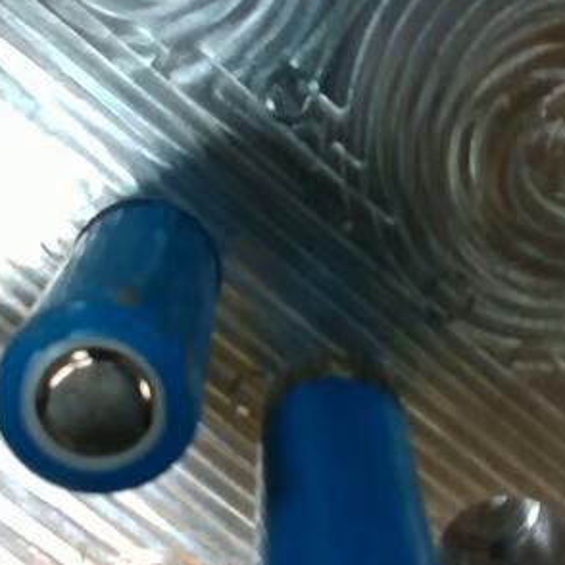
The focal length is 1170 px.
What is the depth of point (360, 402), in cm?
13.6
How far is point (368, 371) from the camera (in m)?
0.148
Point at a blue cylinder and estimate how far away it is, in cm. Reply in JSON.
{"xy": [102, 377], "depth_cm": 10.2}
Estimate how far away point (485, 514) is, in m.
0.154
